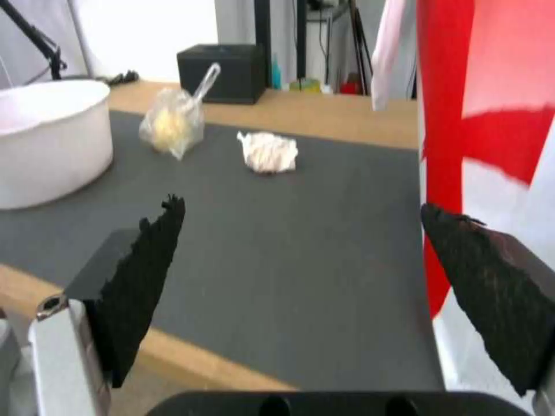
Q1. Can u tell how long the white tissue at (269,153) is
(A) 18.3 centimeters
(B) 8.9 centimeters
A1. (B) 8.9 centimeters

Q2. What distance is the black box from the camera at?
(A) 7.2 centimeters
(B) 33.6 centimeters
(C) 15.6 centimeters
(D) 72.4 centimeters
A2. (D) 72.4 centimeters

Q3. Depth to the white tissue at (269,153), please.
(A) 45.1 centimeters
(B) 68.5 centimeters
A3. (A) 45.1 centimeters

